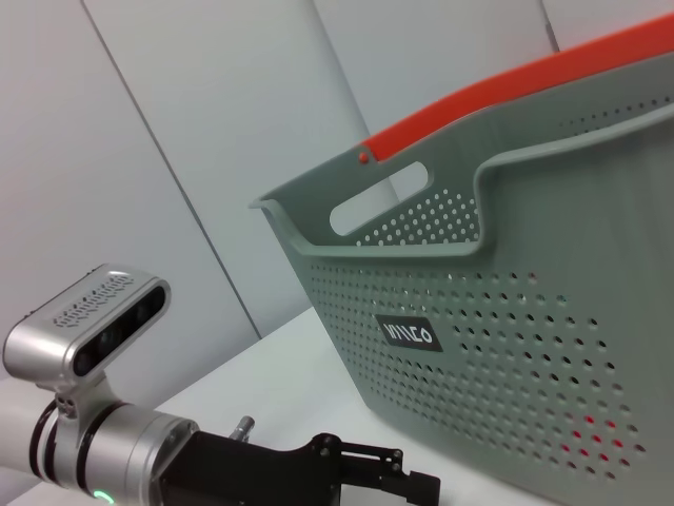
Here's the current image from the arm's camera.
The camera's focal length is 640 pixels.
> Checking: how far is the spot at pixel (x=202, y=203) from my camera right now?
83.0 centimeters
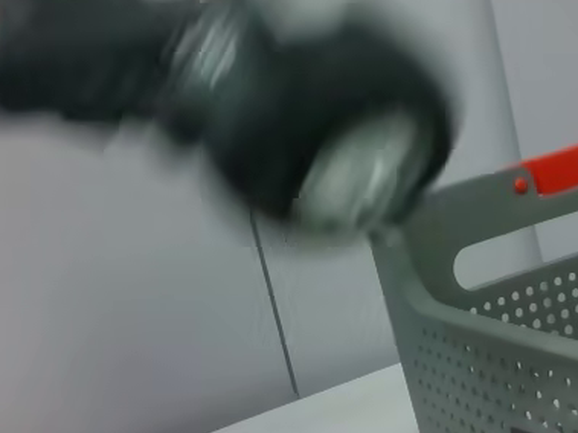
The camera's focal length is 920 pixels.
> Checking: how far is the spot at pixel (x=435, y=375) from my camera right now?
44.7 centimeters
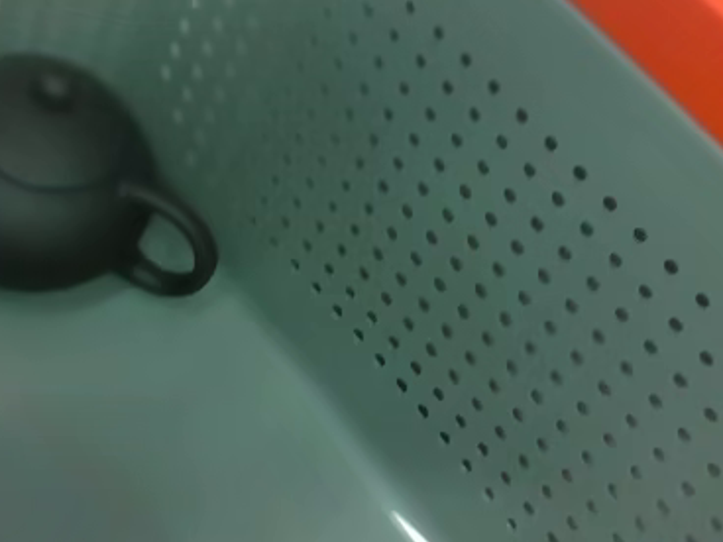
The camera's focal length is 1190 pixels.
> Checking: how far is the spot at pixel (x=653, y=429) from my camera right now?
30.3 centimeters
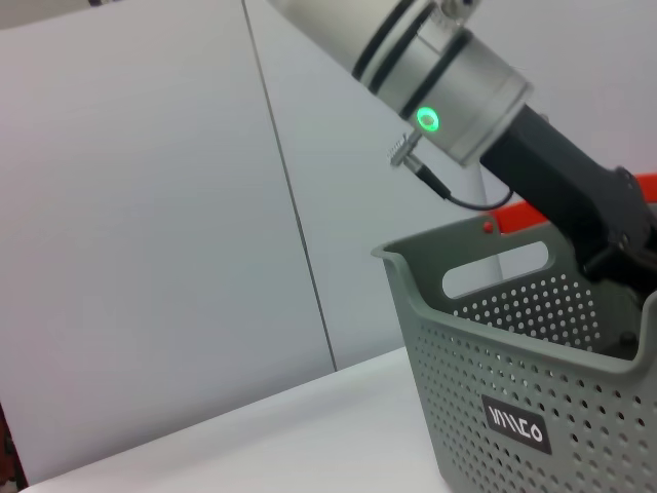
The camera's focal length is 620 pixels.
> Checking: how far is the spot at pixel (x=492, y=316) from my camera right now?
55.1 centimeters
